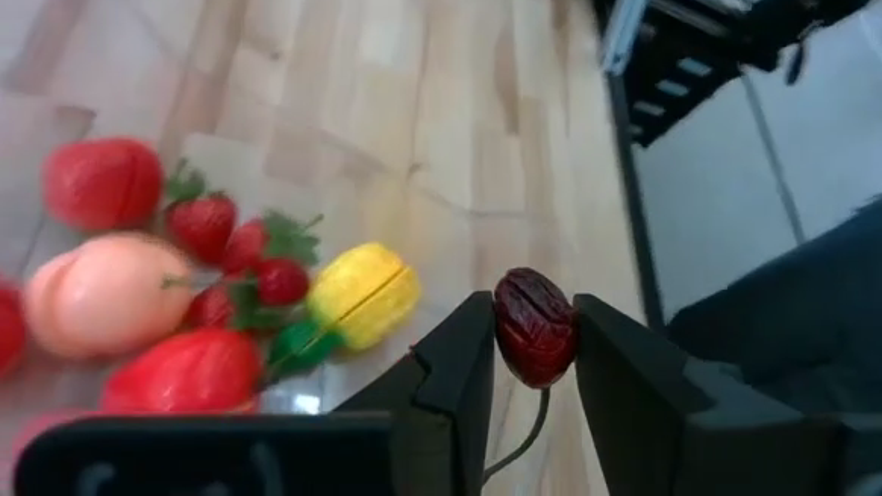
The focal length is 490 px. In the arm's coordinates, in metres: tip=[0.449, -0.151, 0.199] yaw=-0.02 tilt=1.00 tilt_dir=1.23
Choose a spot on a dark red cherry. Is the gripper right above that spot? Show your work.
Dark red cherry: pixel (534, 326)
Spot straight below the gripper: (534, 313)
Gap right in the picture ≈ -0.006 m
Gap up in the picture ≈ -0.008 m
Picture right, in the arm's axes = (cos(yaw), sin(yaw)) = (cos(-0.02), sin(-0.02)) = (1.000, -0.020)
Picture up, in the arm's axes = (-sin(yaw), cos(yaw)) = (0.020, 1.000)
Move = gap right * picture right + gap up * picture up = -0.006 * (1.000, -0.020) + (-0.008) * (0.020, 1.000) = (-0.006, -0.008) m
Goal = tip + move = (0.449, -0.151) + (-0.006, -0.008) = (0.443, -0.159) m
Distance to move = sqrt((-0.006)^2 + (-0.008)^2) = 0.010 m
Lined up (within 0.02 m)? 0.010 < 0.02, so yes
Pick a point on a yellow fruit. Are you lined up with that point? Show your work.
Yellow fruit: pixel (364, 291)
Spot straight below the gripper: (534, 313)
Gap right in the picture ≈ -0.013 m
Gap up in the picture ≈ 0.060 m
Picture right, in the arm's axes = (cos(yaw), sin(yaw)) = (cos(-0.02), sin(-0.02)) = (1.000, -0.020)
Picture up, in the arm's axes = (-sin(yaw), cos(yaw)) = (0.020, 1.000)
Move = gap right * picture right + gap up * picture up = -0.013 * (1.000, -0.020) + 0.060 * (0.020, 1.000) = (-0.012, 0.060) m
Goal = tip + move = (0.449, -0.151) + (-0.012, 0.060) = (0.437, -0.091) m
Distance to move = sqrt((-0.012)^2 + 0.060^2) = 0.061 m
Lined up (within 0.02 m)? 0.061 >= 0.02, so no
